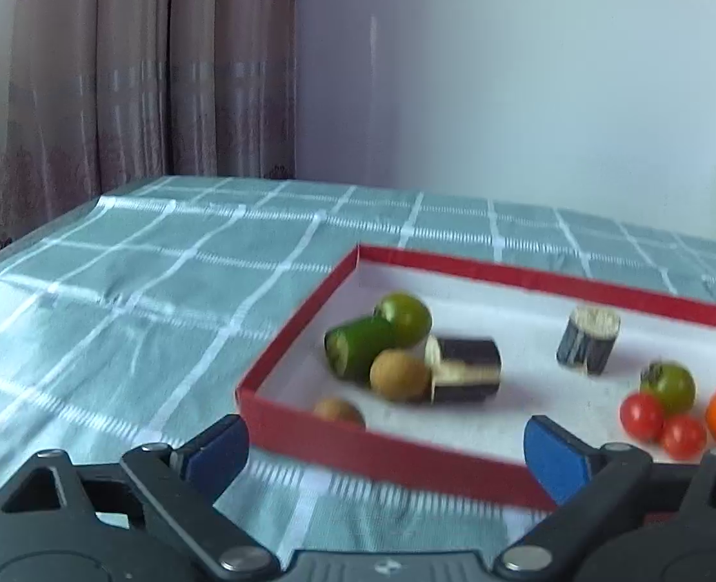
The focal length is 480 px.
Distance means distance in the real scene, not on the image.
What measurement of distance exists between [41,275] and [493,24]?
104.3cm

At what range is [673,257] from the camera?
1.573 feet

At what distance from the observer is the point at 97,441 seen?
0.694 feet

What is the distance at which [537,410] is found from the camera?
0.805 feet

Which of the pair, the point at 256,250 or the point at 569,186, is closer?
the point at 256,250

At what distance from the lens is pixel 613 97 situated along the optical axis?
91.9 centimetres

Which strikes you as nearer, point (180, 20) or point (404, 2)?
point (180, 20)

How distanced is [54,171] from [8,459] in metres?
0.751

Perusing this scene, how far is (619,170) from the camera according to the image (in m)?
0.975

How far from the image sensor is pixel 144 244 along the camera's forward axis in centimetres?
43.1

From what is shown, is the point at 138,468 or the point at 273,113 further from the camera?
the point at 273,113

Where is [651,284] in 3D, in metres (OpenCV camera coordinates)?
(0.280, -0.008, 0.401)

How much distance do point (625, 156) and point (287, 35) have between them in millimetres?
917

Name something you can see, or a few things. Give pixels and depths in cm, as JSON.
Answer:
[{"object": "green checked cloth", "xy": [111, 296], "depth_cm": 34.2}, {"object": "red tray", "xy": [298, 322], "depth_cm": 26.8}]

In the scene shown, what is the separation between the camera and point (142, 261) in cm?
39.8

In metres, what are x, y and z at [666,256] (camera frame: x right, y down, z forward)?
(0.356, -0.043, 0.478)

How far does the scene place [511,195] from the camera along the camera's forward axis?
44.03 inches

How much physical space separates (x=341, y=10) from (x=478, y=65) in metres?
0.390
